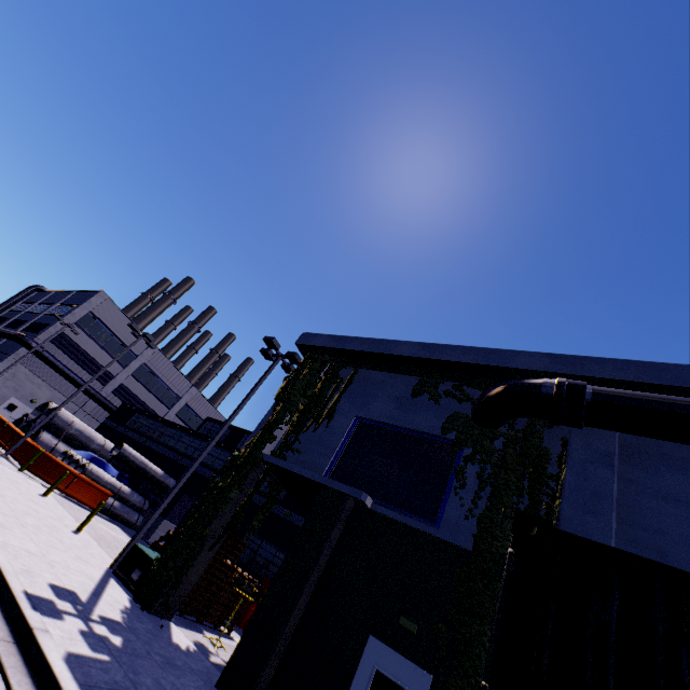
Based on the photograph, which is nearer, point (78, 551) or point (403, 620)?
point (403, 620)

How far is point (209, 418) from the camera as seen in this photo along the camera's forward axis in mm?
35094

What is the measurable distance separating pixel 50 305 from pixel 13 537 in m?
45.3

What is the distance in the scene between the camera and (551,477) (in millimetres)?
8766

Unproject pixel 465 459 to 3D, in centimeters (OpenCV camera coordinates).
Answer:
(344, 328, 987)

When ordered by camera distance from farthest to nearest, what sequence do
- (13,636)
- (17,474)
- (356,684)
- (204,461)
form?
(204,461), (17,474), (356,684), (13,636)

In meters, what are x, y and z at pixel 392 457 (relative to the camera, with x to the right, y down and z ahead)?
(1.52, 3.58, 10.96)

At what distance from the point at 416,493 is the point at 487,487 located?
1.93 m

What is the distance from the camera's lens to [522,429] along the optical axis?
992 centimetres

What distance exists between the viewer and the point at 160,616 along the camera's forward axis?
32.1ft

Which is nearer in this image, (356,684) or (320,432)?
(356,684)

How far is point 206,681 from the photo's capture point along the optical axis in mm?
7707

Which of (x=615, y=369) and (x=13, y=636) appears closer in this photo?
(x=13, y=636)

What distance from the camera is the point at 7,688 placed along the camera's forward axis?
177 inches

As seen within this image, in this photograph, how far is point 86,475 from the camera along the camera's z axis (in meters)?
21.7

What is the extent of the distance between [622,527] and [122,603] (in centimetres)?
1230

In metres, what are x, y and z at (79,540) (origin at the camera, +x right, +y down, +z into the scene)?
(-9.29, 6.84, 12.05)

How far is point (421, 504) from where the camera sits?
961 cm

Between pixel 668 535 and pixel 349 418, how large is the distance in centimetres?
860

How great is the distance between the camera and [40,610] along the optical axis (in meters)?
6.13

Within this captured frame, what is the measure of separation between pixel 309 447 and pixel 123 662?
6.95 metres

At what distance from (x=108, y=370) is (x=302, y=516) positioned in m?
31.2

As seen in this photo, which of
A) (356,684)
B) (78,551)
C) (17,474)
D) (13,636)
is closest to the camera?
(13,636)
